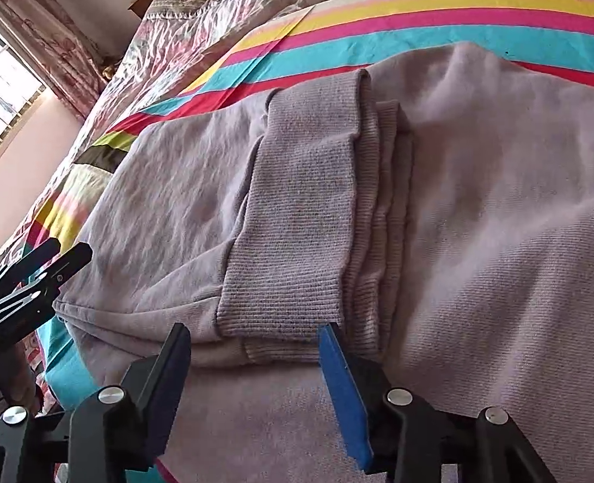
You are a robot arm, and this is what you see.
What's the depth to point (371, 129)?
16.0cm.
Is it point (381, 109) or point (375, 428) that's closer to the camera?
Point (375, 428).
What's the as-the-crow-flies distance from point (450, 195) to point (371, 129)?
5.0cm.
More than 6cm between the camera and point (450, 195)? Reply YES or NO.
YES.
What depth would a depth sensor at the camera report for point (404, 129)?
17.2cm.
Determine whether point (399, 413) is positioned at a distance of less than 5.6cm from the camera. Reply YES or NO.
NO.
Find the depth of point (337, 400).
9.2cm.
